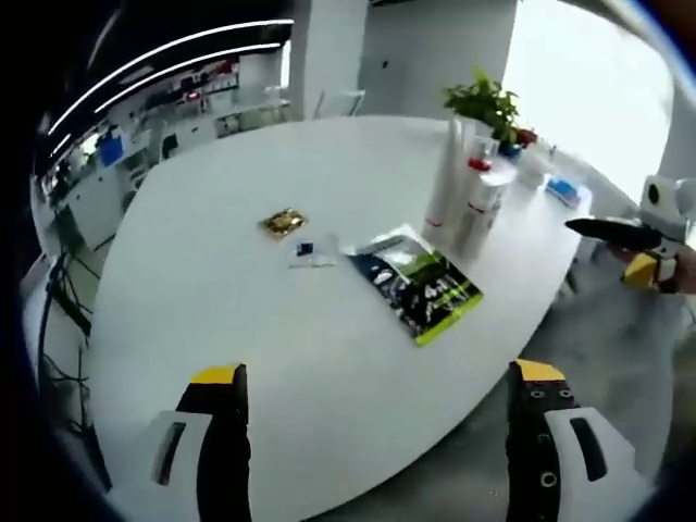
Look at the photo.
the white table at (250, 326) depth value (inches): 8.6
the spot at pixel (295, 144) depth value (inches): 25.3
the spot at pixel (519, 215) depth value (inches): 18.1
